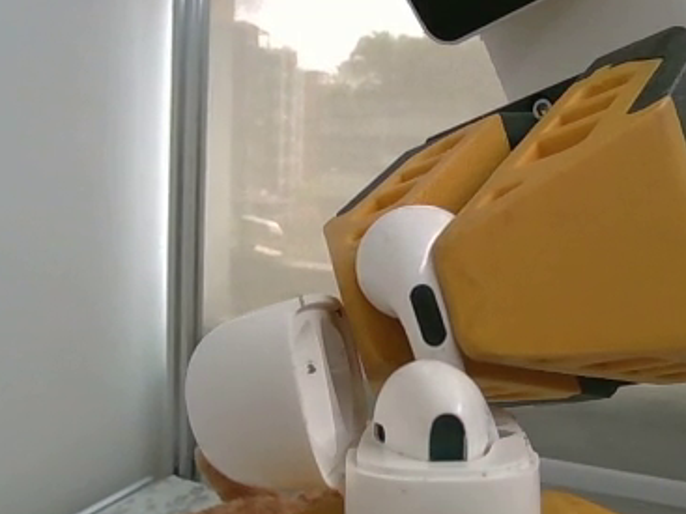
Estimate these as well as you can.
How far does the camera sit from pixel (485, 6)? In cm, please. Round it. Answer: Estimated at 16cm.
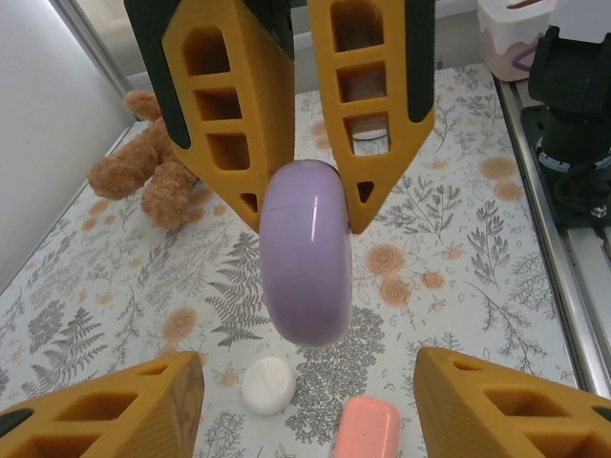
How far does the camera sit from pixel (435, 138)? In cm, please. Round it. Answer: Estimated at 51cm.
